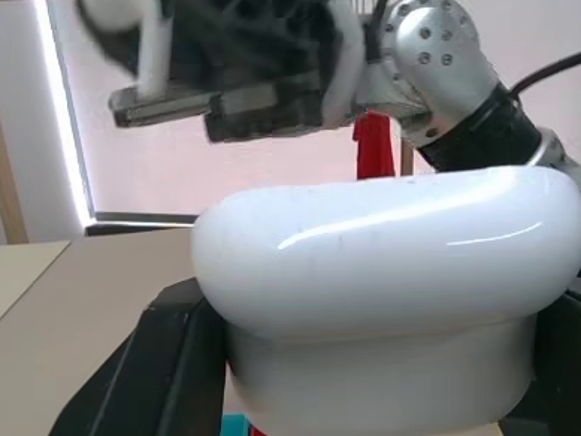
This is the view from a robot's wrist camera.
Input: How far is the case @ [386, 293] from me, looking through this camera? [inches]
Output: around 3.0 inches
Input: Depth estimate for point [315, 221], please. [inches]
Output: around 3.1 inches
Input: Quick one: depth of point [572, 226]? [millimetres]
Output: around 77 millimetres
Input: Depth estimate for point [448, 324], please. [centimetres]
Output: around 8.2 centimetres
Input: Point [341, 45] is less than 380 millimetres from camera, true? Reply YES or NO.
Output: YES
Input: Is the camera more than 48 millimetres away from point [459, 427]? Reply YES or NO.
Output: YES
